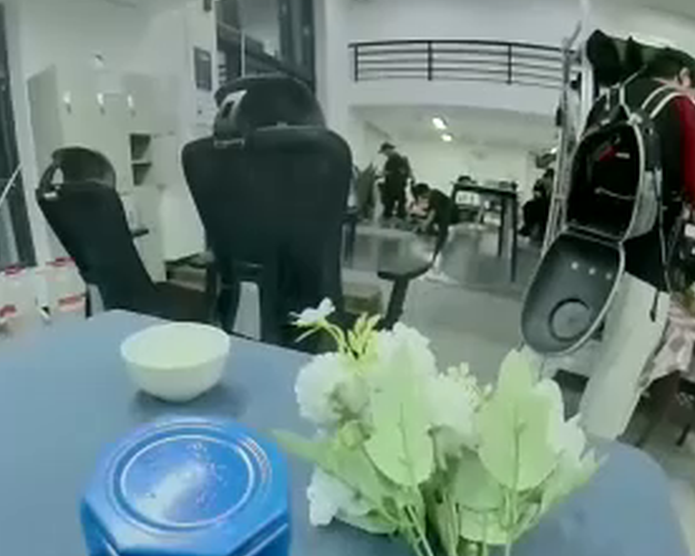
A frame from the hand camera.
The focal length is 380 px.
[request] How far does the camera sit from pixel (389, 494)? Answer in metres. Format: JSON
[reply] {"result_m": 0.188}
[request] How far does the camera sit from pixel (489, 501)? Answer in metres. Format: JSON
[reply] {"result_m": 0.195}
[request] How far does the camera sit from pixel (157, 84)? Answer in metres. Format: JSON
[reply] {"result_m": 2.992}
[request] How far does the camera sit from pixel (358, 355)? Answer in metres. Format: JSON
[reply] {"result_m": 0.228}
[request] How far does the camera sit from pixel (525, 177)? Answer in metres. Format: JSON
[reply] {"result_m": 4.019}
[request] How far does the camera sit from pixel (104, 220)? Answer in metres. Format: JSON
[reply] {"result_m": 1.000}
